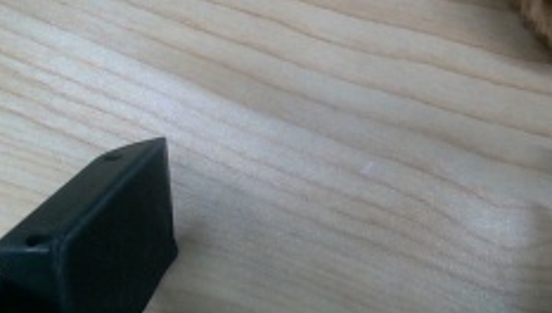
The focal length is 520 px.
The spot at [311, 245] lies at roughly 10.2 centimetres from the camera.
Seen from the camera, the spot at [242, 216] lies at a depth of 10.7 centimetres.
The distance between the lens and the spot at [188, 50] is 12.6 centimetres.
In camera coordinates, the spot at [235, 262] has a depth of 10.3 centimetres.
